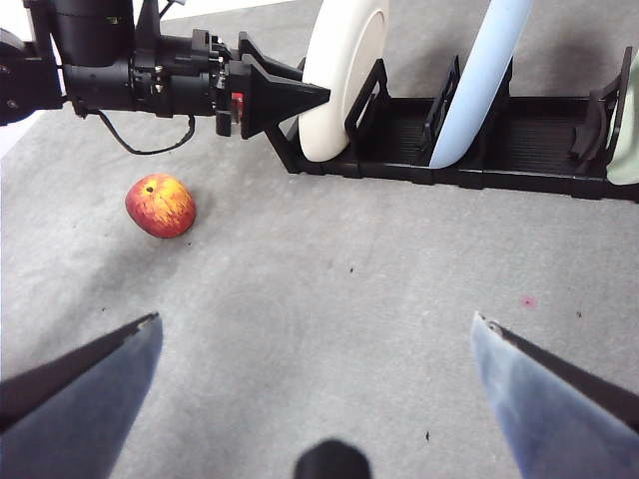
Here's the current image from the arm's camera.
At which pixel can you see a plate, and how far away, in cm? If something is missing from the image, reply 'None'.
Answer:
(344, 69), 39.7 cm
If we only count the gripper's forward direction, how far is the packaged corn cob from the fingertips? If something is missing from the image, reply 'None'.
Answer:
None
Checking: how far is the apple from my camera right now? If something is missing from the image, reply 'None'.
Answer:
approx. 50.8 cm
